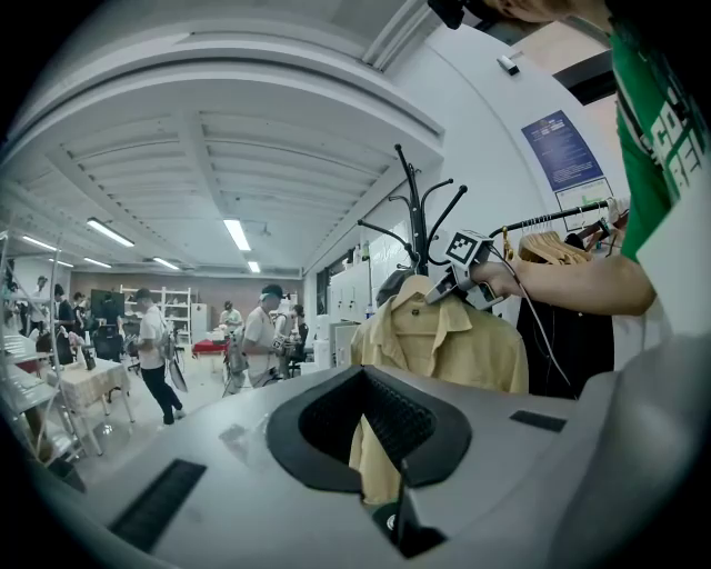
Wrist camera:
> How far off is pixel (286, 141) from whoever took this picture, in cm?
116.5cm
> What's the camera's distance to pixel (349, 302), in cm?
152.3cm
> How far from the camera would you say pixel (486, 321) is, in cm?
31.0cm
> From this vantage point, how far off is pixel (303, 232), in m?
3.071m
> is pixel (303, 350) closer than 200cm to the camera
no
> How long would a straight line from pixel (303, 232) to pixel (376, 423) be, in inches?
131.3in
